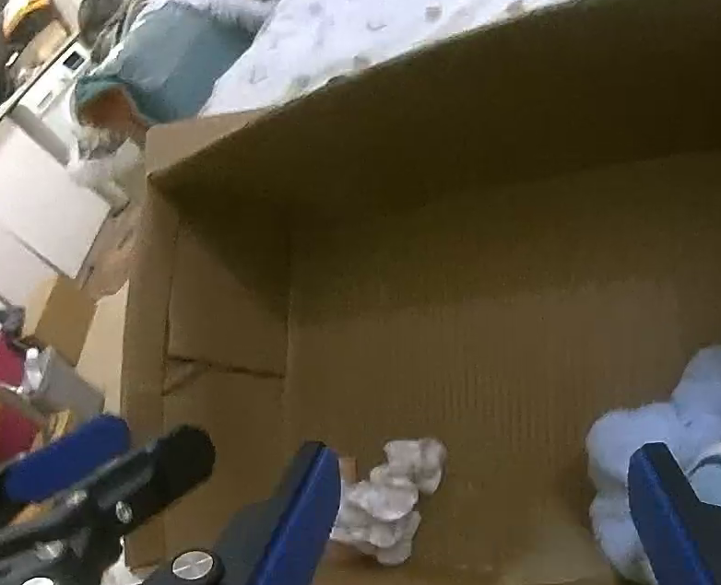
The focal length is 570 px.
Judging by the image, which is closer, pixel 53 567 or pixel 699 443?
pixel 53 567

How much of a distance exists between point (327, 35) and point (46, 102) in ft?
8.332

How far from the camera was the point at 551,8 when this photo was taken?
140 mm

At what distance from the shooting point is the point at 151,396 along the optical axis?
247mm

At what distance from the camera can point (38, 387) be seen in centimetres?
145.2

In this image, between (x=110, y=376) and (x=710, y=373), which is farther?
(x=110, y=376)

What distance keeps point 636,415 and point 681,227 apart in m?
0.085

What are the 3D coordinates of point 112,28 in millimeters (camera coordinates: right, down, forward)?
(-452, -448, 845)

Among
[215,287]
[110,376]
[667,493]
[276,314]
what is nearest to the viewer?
[667,493]

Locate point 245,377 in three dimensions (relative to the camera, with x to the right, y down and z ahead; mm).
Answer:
(-62, 44, 295)

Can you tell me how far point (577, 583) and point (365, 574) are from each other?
0.299ft

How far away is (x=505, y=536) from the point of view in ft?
0.698

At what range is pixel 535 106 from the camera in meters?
0.187

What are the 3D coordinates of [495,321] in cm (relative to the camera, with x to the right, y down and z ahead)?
(5.9, 1.2, 24.2)

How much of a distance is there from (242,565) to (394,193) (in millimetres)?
207

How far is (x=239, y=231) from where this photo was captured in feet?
0.991

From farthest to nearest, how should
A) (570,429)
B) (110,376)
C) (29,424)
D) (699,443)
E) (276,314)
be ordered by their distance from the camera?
1. (110,376)
2. (29,424)
3. (276,314)
4. (570,429)
5. (699,443)

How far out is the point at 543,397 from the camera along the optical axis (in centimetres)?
22.0

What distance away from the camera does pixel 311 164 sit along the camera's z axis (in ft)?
0.792

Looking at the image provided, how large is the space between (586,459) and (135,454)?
16.3 centimetres

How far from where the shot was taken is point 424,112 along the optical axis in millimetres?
198

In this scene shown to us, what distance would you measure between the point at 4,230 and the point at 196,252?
2511mm
